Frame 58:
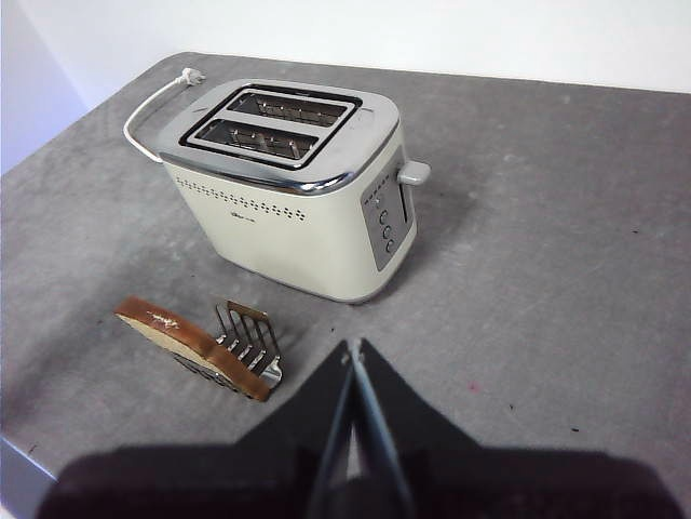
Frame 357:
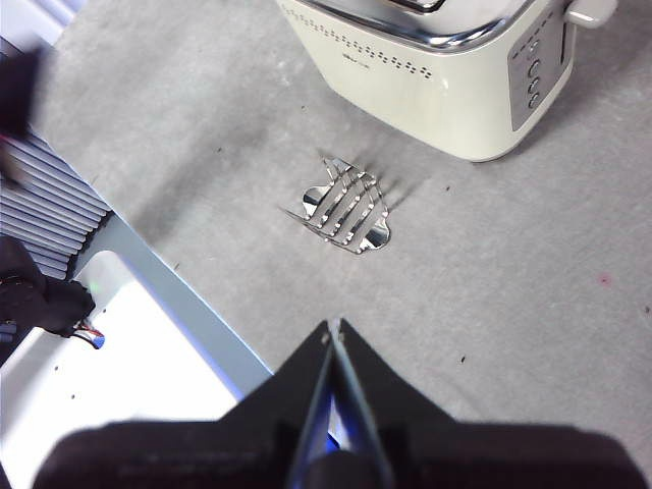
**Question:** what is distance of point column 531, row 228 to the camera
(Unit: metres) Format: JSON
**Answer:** {"result_m": 0.411}

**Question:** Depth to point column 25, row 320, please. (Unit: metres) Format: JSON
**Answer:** {"result_m": 0.539}

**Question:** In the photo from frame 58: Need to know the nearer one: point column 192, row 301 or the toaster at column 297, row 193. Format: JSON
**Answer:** {"result": "toaster at column 297, row 193"}

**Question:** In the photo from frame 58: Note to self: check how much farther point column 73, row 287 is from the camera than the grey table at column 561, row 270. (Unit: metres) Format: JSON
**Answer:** {"result_m": 0.134}

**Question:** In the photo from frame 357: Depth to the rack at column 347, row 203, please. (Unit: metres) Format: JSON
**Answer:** {"result_m": 0.489}

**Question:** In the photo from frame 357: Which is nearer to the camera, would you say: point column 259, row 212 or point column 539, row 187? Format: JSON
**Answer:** {"result": "point column 539, row 187"}

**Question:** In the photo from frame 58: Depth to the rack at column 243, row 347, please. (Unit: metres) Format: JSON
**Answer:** {"result_m": 0.526}

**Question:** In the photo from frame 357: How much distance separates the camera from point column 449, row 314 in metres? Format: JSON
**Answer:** {"result_m": 0.415}

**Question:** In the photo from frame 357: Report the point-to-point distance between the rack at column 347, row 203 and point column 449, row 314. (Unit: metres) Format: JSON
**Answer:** {"result_m": 0.158}

